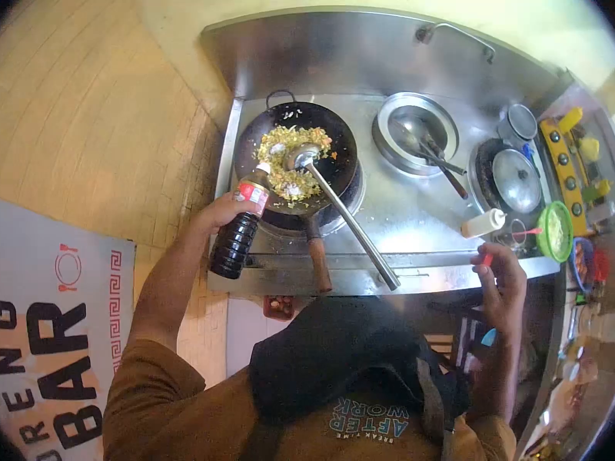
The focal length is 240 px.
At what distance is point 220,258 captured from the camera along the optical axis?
468mm

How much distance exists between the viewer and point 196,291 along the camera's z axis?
976mm

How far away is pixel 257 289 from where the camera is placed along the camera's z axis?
1.34 metres

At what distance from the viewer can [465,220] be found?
26.54 inches

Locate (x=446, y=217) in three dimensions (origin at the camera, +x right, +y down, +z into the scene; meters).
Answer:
(0.462, -0.042, 0.687)

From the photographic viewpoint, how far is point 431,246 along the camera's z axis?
0.68 metres

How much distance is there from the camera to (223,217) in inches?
17.57

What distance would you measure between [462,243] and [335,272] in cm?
44.2

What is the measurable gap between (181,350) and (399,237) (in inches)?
37.44

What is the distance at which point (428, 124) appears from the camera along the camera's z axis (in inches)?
27.50

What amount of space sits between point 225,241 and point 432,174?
0.69 meters

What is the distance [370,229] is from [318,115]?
0.39 m

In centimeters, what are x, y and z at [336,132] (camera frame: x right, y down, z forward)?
(8.9, -29.5, 67.1)

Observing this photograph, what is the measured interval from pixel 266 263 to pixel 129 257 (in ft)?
1.49

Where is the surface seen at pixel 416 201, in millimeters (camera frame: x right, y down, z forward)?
(356, -94, 711)

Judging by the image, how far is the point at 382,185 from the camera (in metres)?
0.73

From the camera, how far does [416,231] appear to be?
0.69 metres
